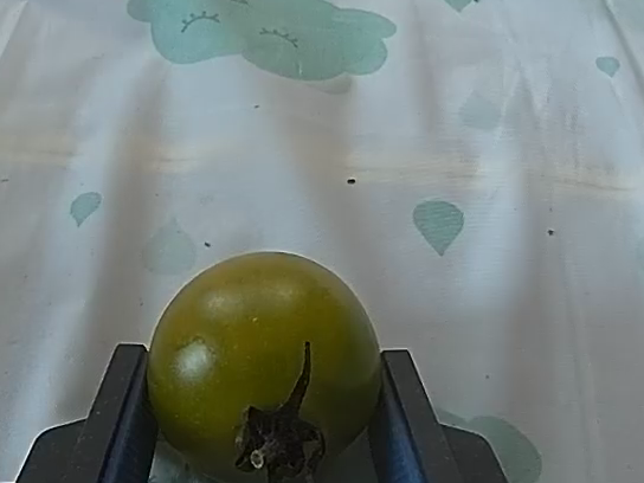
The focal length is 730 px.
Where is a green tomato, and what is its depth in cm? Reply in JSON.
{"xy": [265, 352], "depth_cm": 9.9}
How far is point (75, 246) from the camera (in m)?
0.15
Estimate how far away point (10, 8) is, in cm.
19.9
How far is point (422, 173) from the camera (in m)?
0.16
